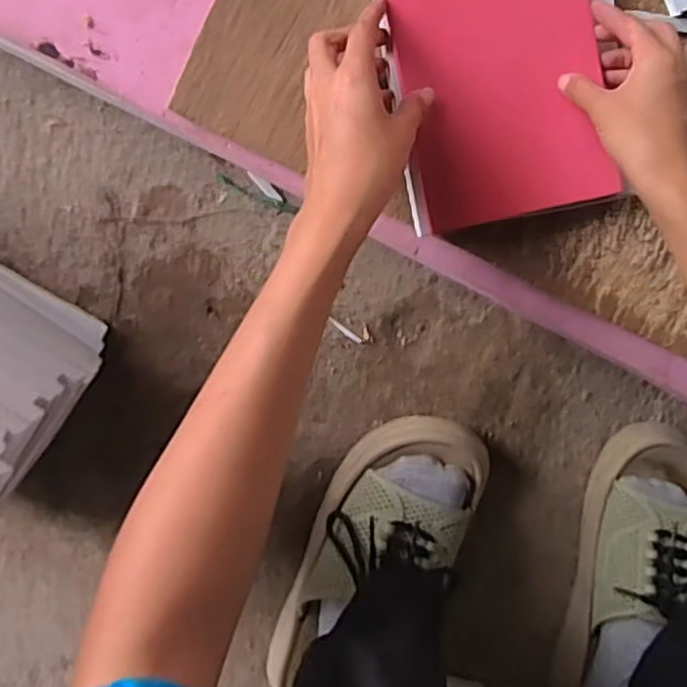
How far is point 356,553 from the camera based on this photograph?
51.1 centimetres

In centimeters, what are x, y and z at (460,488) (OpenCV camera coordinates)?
(9.0, 10.4, 52.0)

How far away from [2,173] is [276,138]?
20.8 cm

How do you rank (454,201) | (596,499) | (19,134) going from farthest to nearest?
(596,499), (19,134), (454,201)

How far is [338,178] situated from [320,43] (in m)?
0.100

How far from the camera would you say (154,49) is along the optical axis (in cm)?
43.2

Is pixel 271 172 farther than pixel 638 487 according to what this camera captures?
No

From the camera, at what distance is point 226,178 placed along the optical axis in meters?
0.507

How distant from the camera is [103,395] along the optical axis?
0.549 meters

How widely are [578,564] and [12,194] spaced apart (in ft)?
1.716

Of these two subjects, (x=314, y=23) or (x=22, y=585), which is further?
(x=22, y=585)

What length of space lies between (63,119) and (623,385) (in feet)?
1.556

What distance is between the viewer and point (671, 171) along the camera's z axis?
1.075 feet

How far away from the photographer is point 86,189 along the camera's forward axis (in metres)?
0.509

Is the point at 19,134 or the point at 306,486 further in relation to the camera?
the point at 306,486

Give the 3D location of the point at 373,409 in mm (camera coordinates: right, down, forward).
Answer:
(27, 48, 550)

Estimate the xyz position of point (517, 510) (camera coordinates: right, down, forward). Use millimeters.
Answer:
(146, 133, 570)

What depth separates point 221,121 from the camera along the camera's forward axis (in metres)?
0.432

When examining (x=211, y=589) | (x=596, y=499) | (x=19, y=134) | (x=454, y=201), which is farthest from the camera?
(x=596, y=499)

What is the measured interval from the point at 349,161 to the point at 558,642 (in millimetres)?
453

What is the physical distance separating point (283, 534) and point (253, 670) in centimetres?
10.8

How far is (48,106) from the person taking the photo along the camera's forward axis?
1.622 feet

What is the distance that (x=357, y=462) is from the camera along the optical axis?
54.3 cm
